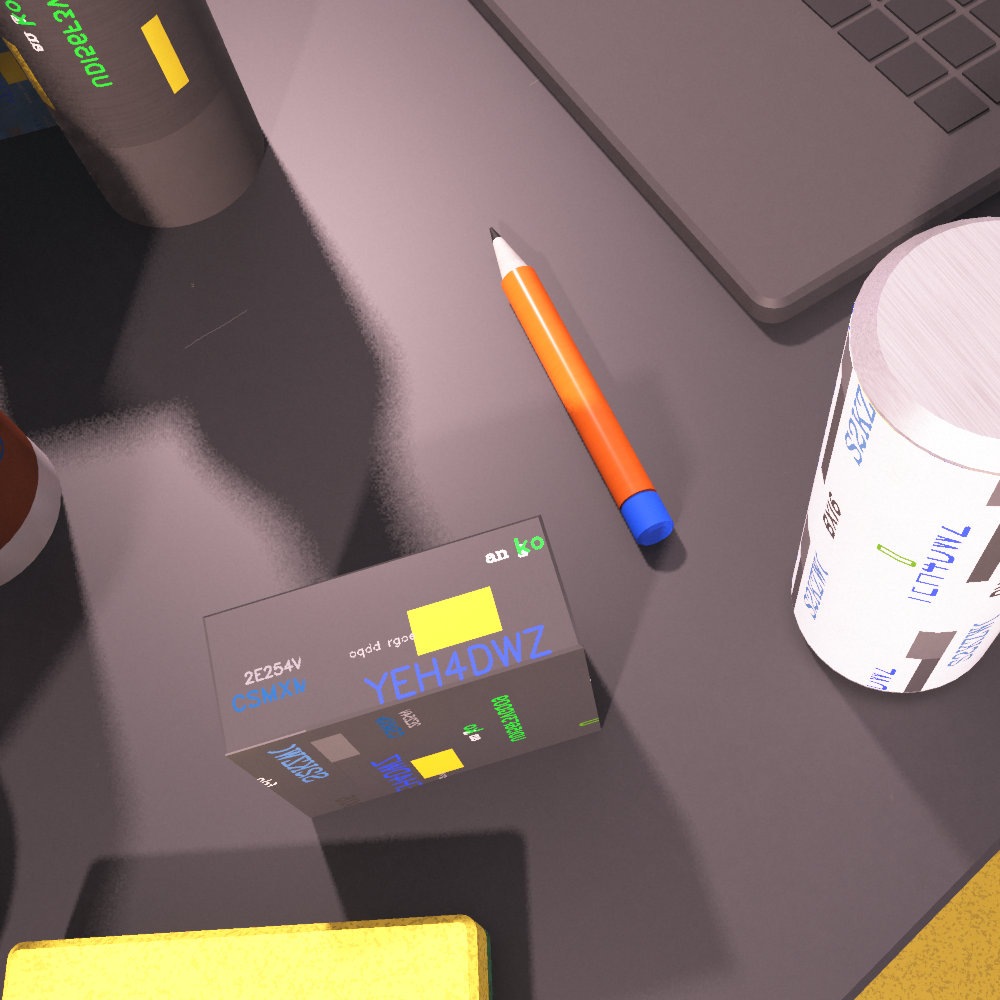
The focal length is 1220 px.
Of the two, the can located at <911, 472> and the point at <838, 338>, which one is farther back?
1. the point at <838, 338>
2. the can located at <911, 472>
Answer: 1.
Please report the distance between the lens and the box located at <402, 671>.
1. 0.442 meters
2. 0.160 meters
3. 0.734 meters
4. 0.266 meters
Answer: 4.
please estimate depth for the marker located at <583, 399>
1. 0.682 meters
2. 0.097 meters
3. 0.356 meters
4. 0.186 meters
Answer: 3.
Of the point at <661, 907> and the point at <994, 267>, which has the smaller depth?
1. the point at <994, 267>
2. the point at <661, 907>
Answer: 1.
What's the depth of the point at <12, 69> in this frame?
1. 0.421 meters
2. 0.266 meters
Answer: 1.
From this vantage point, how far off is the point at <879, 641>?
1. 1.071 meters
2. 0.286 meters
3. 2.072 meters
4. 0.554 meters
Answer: 2.
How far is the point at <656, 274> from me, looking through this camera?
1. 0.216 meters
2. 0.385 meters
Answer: 2.
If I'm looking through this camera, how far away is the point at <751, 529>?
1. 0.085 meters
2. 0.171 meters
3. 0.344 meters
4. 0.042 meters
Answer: 3.
